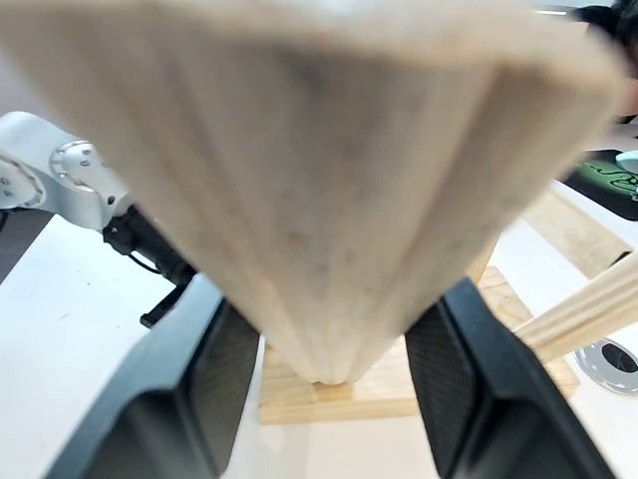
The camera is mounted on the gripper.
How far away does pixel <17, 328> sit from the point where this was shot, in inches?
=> 10.7 inches.
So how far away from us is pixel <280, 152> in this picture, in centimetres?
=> 4.3 centimetres.
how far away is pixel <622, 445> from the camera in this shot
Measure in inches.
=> 8.3 inches.
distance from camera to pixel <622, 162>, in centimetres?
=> 60.4 centimetres.
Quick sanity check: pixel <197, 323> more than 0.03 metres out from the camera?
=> Yes.
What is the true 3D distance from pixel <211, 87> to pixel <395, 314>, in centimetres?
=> 5.7 centimetres.
